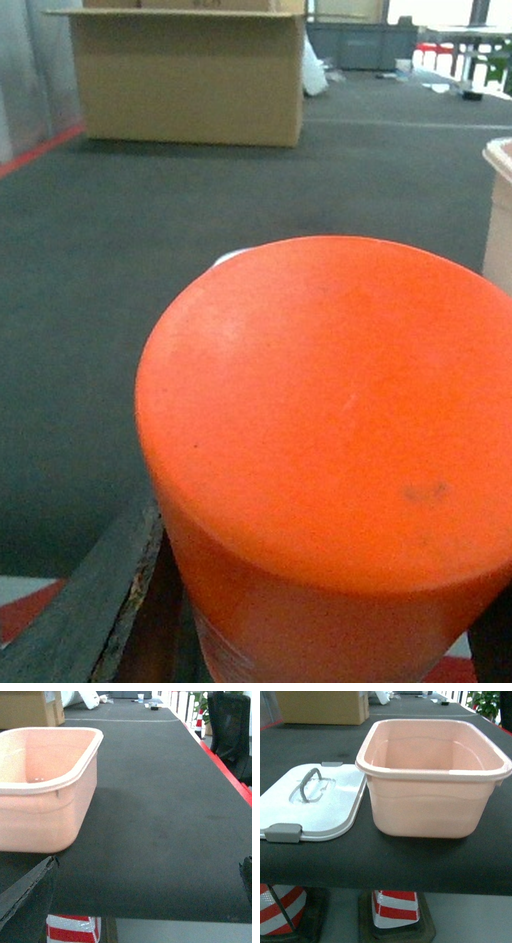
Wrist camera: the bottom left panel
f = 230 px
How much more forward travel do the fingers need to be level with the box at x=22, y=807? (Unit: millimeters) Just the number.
200

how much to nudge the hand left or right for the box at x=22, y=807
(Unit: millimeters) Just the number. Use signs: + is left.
160

